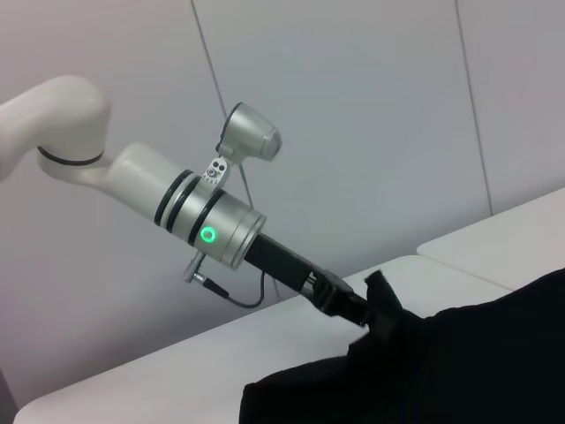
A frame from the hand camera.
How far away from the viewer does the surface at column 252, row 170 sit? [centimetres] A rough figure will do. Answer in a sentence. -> The surface at column 252, row 170 is at a depth of 78 cm.
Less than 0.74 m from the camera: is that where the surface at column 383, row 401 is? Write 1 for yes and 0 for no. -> 1
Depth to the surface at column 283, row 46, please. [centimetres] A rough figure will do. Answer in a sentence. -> In this image, the depth of the surface at column 283, row 46 is roughly 75 cm.
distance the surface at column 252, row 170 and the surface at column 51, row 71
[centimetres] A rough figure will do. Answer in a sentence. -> Taking depth into account, the surface at column 252, row 170 and the surface at column 51, row 71 are 29 cm apart.
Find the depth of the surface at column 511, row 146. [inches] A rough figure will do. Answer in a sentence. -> From the lens, the surface at column 511, row 146 is about 35 in away.
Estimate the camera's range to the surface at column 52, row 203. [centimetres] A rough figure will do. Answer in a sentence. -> The range from the camera to the surface at column 52, row 203 is 71 cm.
